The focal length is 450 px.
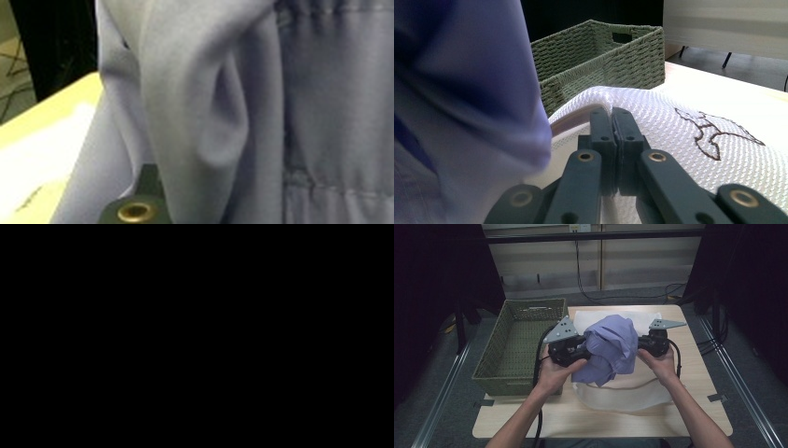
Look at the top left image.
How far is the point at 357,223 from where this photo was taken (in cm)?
6.2

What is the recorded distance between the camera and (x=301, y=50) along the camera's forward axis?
6.5 centimetres

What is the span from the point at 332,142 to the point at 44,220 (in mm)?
417

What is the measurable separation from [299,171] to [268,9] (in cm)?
2.5

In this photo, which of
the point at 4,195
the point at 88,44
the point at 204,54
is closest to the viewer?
the point at 204,54

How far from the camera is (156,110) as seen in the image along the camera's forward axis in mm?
65

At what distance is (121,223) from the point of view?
74mm

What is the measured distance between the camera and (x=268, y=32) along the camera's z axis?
62 millimetres

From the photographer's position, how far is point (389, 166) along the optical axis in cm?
6.0

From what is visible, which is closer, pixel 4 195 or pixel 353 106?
pixel 353 106

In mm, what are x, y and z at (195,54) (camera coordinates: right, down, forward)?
(0, -7, 59)

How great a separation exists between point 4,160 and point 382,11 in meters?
0.509

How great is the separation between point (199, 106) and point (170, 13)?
13 mm

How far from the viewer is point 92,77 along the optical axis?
0.684m

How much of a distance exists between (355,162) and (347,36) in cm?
1.8

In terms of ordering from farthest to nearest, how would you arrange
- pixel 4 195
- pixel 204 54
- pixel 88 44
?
pixel 88 44 → pixel 4 195 → pixel 204 54

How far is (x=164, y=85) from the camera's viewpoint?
0.062 m

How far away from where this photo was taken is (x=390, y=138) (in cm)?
6.0

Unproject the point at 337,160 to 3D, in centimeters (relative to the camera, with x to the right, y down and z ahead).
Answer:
(2.0, 0.7, 6.4)

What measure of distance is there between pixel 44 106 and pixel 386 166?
1.947 feet

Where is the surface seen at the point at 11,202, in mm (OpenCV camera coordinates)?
(-186, 91, 453)
